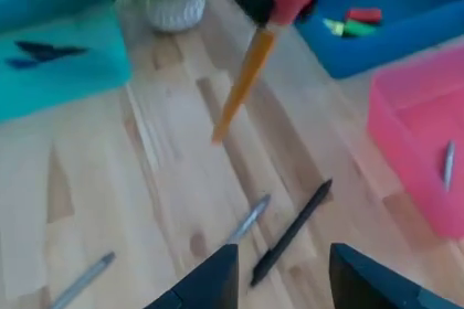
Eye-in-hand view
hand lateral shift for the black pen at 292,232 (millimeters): right: 27
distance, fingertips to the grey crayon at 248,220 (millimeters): 271
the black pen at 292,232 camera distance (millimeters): 370
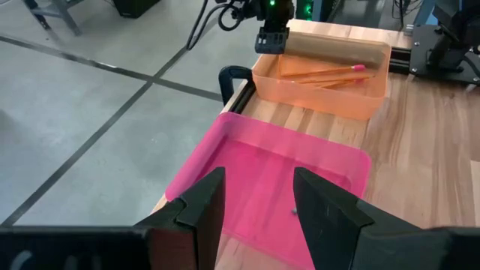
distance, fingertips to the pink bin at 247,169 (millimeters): 331
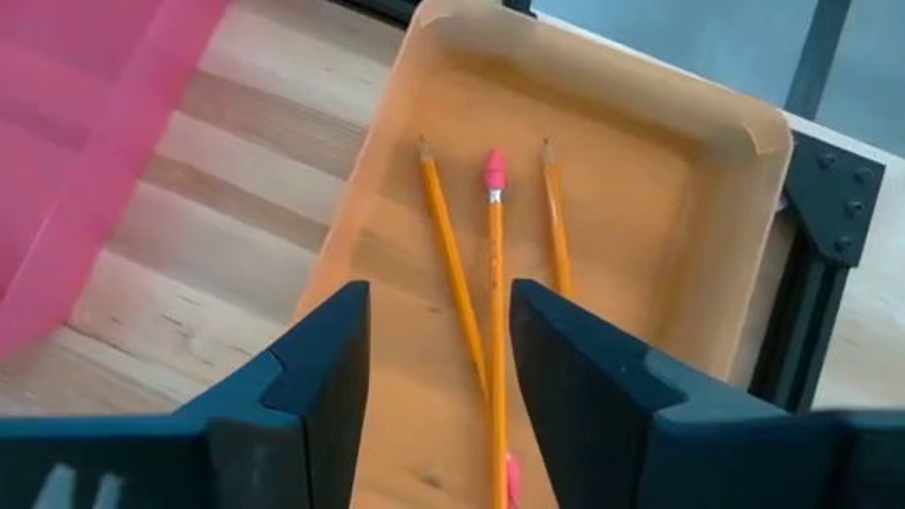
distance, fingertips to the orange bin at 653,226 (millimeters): 241
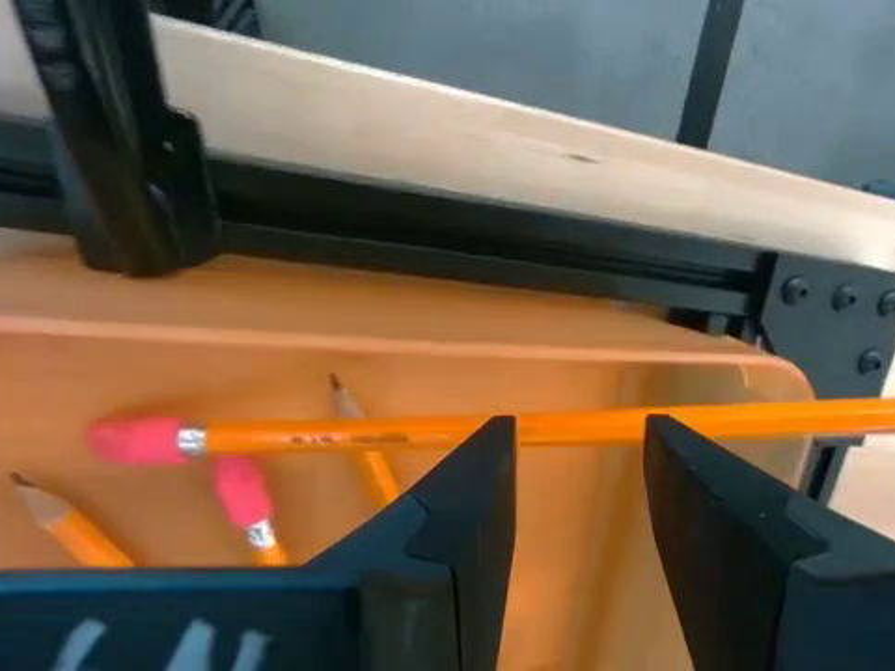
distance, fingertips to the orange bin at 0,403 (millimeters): 136
